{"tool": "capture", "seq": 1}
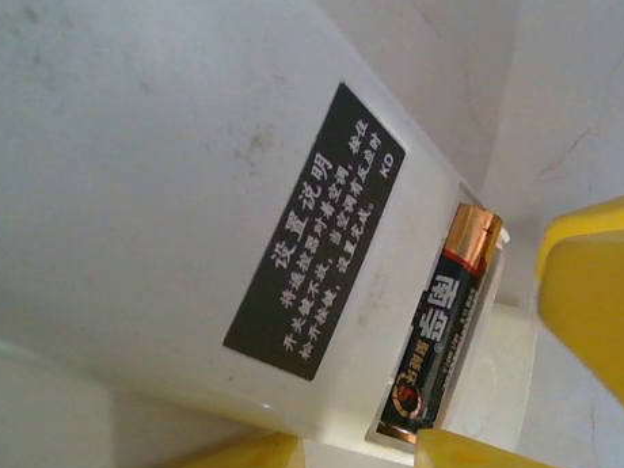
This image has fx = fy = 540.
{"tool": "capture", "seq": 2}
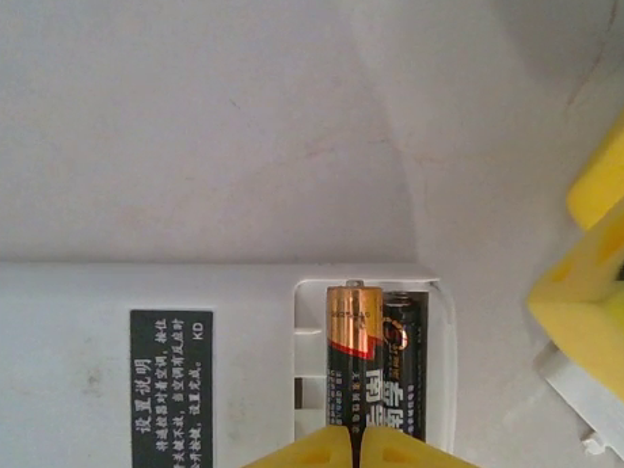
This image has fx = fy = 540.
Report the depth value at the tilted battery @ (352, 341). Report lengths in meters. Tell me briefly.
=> Roughly 0.098 metres.
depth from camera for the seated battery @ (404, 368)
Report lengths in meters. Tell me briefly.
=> The camera is 0.112 metres from the seated battery @ (404, 368).
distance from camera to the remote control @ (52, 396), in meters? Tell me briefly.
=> The depth is 0.113 metres.
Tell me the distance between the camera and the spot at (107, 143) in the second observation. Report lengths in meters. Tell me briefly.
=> Somewhere near 0.130 metres.
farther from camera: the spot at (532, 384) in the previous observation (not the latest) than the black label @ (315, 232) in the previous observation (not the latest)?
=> Yes
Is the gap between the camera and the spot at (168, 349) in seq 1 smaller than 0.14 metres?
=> Yes
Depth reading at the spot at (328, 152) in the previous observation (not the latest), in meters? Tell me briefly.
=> Somewhere near 0.072 metres.
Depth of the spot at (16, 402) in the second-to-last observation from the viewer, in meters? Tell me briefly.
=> Approximately 0.066 metres.
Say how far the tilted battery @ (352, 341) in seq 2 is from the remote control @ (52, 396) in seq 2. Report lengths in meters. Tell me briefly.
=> It comes to 0.065 metres.
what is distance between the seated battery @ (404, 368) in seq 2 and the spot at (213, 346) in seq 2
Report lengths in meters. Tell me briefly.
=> The distance is about 0.041 metres.
